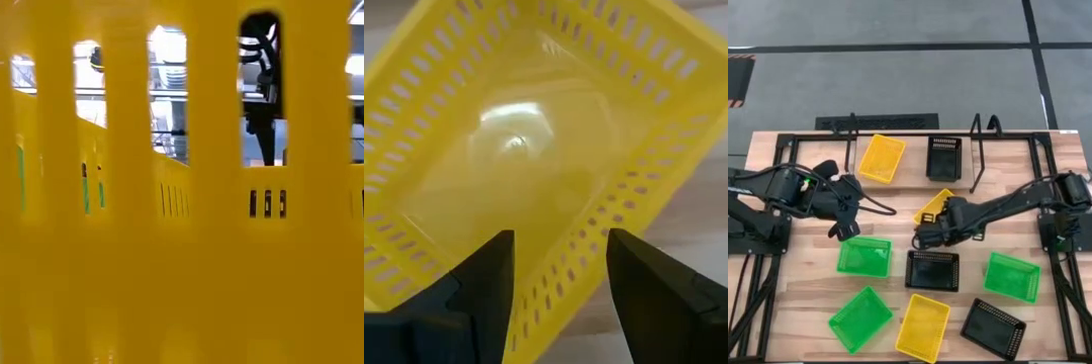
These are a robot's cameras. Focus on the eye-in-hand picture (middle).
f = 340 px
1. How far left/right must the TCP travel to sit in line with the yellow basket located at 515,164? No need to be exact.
From here, 2 centimeters left.
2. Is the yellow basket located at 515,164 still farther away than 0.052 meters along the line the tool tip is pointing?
yes
